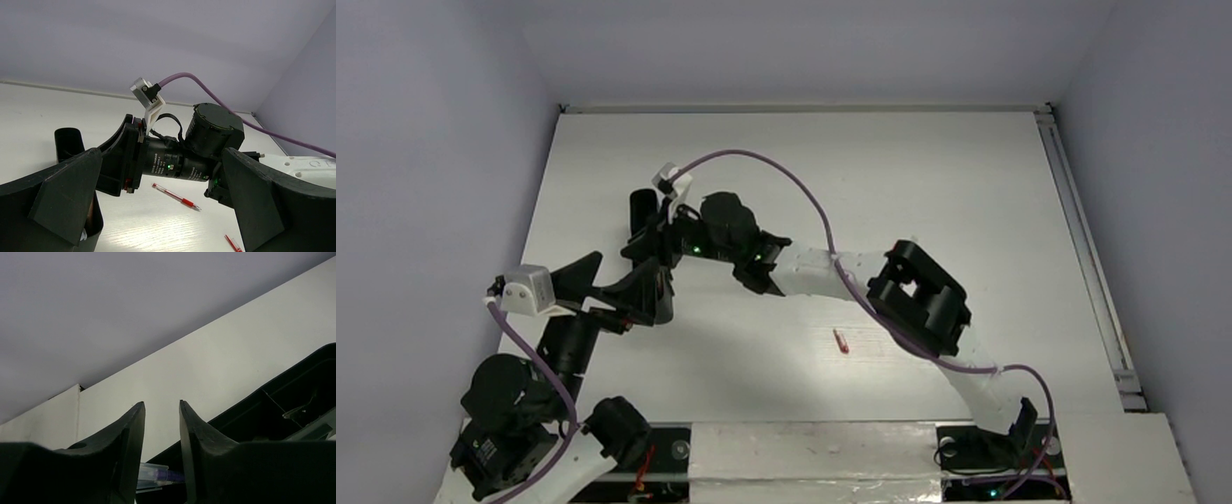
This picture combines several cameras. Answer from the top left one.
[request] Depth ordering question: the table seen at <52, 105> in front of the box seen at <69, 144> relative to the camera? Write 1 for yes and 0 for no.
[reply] 0
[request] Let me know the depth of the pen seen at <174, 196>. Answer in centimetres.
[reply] 52.2cm
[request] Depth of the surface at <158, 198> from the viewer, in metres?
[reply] 0.501m
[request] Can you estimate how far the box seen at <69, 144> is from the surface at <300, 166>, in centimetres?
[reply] 42.9cm
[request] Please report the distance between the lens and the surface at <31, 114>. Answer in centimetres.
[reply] 55.8cm
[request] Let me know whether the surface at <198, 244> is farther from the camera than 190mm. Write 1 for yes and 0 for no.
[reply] 1
